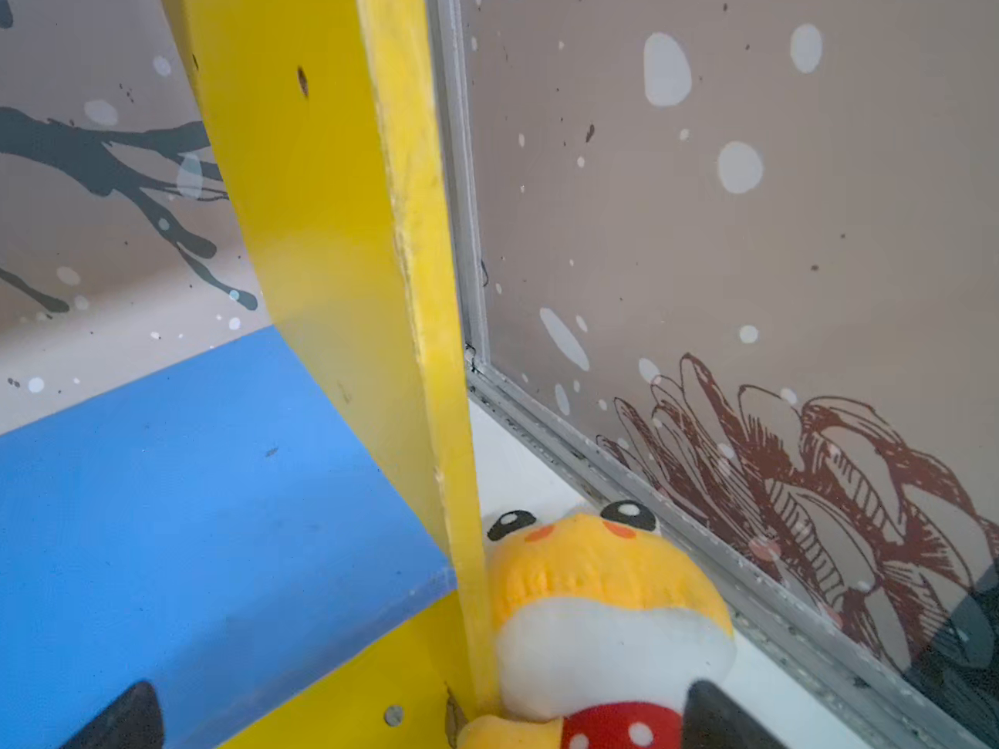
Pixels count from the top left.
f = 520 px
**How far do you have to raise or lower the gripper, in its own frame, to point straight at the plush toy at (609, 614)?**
down: 79 millimetres

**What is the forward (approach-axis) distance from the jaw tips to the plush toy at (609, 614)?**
92 millimetres

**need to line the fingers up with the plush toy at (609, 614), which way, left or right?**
right

